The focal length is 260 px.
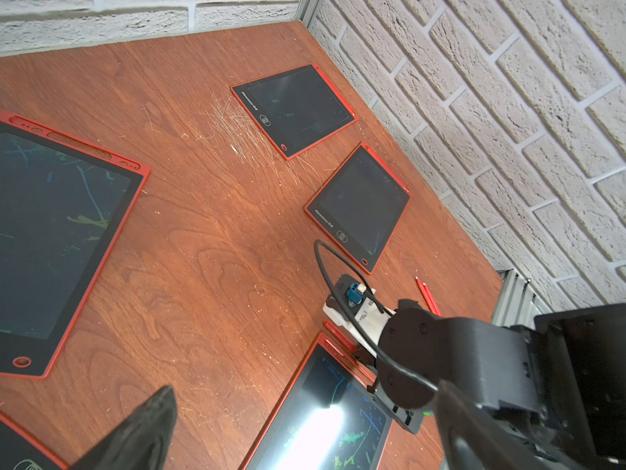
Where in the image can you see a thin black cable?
[319, 260]

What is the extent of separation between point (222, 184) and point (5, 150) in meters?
0.21

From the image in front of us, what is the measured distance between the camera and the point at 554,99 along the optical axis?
427mm

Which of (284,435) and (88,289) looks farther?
(284,435)

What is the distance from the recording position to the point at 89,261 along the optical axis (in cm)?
25.7

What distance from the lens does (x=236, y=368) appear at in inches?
11.11

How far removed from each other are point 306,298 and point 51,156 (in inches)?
12.61

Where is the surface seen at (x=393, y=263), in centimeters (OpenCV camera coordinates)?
(13.6, 4.5, 44.5)

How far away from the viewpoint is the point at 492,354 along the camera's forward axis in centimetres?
13.9

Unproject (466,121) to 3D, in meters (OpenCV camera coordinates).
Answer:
(0.294, -0.203, 0.513)

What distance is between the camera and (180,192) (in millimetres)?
327

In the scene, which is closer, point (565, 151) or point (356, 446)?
point (356, 446)

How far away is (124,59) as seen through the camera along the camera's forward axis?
1.190 feet

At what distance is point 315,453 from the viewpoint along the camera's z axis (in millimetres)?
286

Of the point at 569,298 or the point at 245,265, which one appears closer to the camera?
the point at 245,265

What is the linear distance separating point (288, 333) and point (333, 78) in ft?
1.64

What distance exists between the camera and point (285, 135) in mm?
441

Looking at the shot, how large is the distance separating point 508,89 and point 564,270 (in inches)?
13.83
